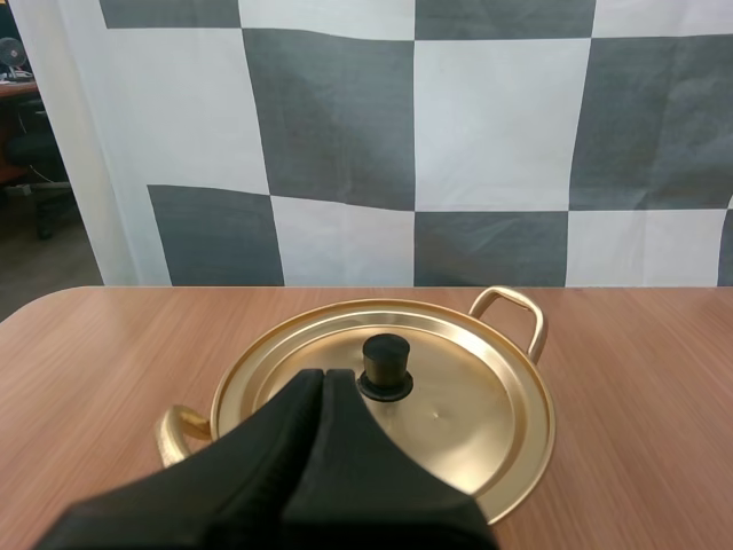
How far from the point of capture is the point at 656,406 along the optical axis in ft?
1.020

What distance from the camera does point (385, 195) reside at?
1.455 feet

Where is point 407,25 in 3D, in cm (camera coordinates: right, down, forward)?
(3.0, -22.6, 40.2)

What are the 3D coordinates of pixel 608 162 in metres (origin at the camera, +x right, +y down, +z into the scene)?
(0.228, -0.109, 0.430)

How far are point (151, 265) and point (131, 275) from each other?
3.1 centimetres

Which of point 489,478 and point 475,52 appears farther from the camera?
point 475,52

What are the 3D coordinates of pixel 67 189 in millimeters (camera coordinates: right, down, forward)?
(-2076, -571, 2975)

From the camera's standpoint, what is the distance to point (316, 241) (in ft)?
1.606

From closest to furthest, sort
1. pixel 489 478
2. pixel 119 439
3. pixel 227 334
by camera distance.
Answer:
pixel 489 478, pixel 119 439, pixel 227 334

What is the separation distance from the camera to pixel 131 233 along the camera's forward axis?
1.794 feet

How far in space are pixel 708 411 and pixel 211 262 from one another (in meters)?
0.504

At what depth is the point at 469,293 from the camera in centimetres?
44.9

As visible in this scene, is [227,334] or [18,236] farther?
[18,236]

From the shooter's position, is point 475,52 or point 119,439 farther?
point 475,52

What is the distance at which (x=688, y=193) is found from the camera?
0.434 meters

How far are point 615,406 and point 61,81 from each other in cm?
58.8

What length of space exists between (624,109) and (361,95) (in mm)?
247

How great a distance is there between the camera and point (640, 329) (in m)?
0.391

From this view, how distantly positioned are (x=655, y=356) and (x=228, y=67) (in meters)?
0.458

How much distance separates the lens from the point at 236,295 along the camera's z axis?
455 mm

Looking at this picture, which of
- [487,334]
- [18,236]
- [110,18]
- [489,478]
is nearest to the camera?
[489,478]

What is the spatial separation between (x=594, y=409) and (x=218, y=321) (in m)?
0.321

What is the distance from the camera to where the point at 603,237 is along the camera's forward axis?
1.477 feet
